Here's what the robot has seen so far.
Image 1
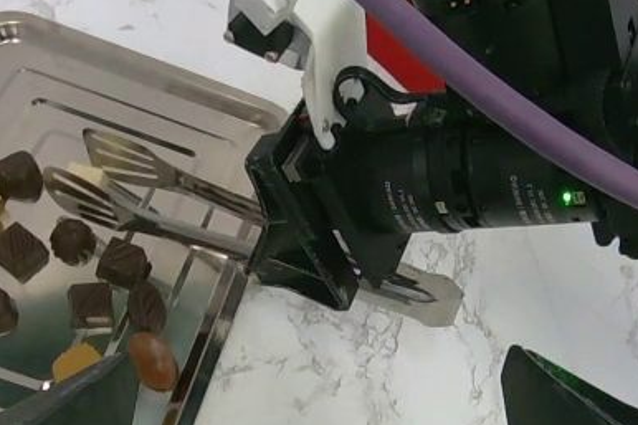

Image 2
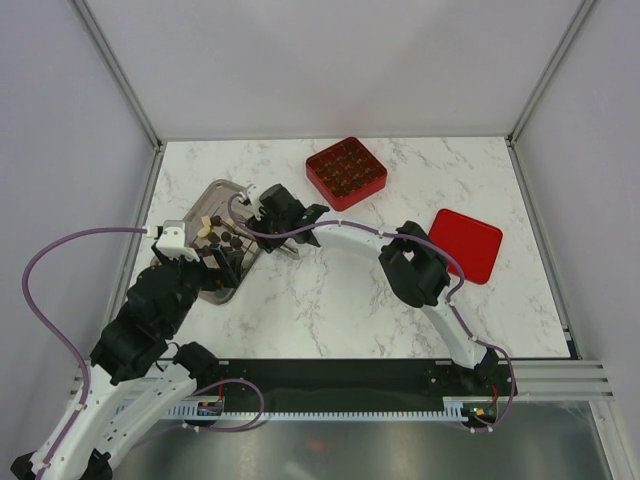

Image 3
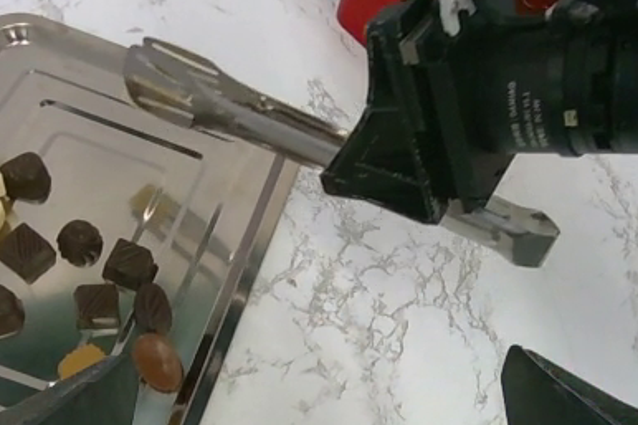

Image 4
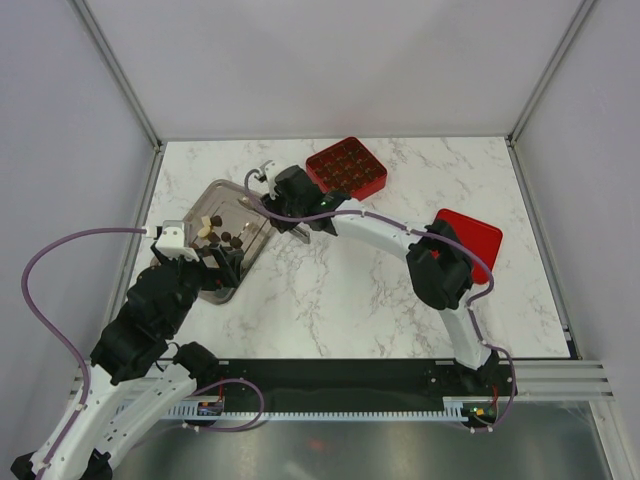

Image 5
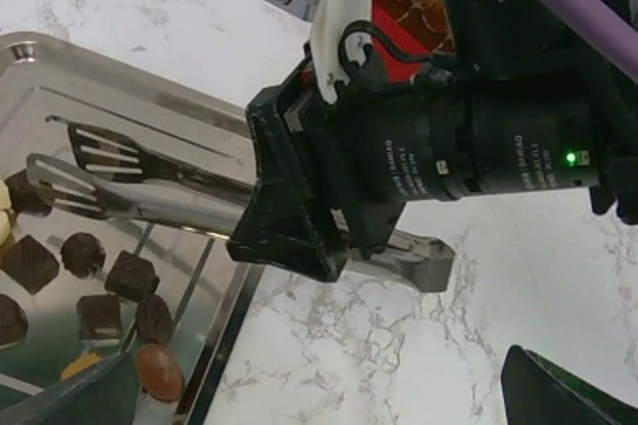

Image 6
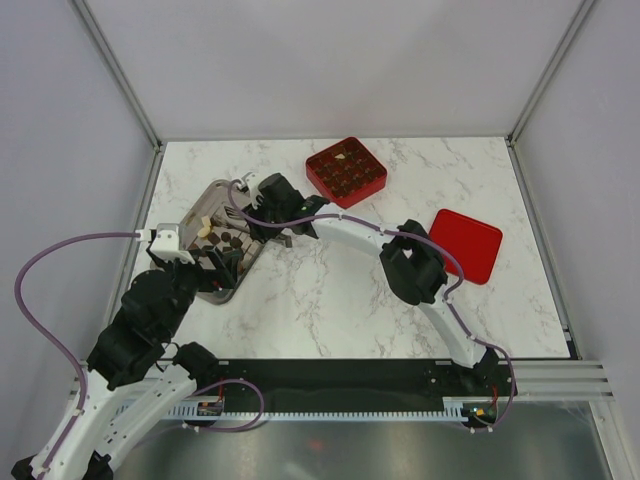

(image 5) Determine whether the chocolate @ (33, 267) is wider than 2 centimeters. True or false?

True.

